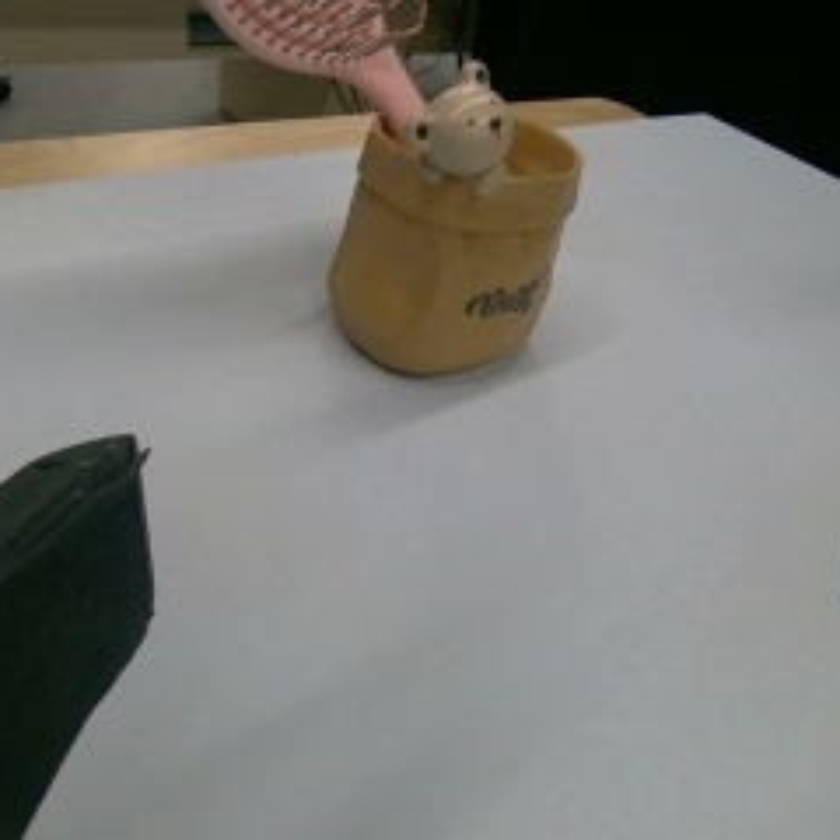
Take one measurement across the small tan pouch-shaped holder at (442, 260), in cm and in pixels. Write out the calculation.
Actual size ≈ 7.4 cm
Edge pixels: (352, 215), (551, 270)
Size in pixels = √((551 − 352)² + (270 − 215)²) = 206 px
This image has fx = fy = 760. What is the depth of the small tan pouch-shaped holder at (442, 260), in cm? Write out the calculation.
Depth = focal length × actual size ÷ size in pixels = 760 × 7.4 ÷ 206 = 27.3 cm
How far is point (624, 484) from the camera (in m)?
0.259
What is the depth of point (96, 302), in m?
0.282
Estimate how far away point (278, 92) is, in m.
1.840
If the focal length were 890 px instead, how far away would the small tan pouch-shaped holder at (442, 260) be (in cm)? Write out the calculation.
Depth = focal length × actual size ÷ size in pixels = 890 × 7.4 ÷ 206 = 32.0 cm
